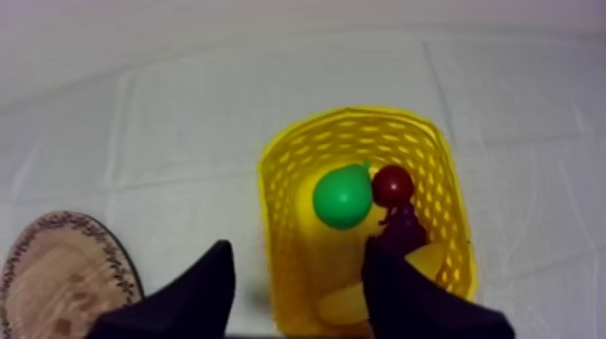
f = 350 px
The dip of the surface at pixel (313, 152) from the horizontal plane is 82 deg.
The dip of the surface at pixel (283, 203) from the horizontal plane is 82 deg.
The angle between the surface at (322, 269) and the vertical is 88 deg.
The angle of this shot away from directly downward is 21 deg.
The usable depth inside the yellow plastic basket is 10.1 cm.
